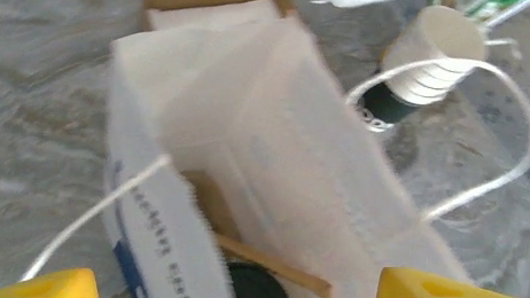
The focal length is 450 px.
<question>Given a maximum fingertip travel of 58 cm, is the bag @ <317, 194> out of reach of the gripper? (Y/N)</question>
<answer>N</answer>
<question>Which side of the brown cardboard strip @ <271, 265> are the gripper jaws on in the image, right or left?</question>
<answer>left</answer>
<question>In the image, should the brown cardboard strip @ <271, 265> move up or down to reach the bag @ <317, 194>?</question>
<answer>up</answer>
